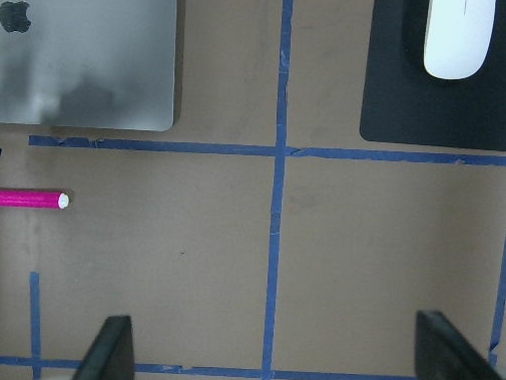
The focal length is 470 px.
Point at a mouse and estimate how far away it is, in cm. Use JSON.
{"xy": [460, 20], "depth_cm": 41.9}
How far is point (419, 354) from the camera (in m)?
0.142
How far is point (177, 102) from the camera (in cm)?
45.5
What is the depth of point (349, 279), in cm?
48.0
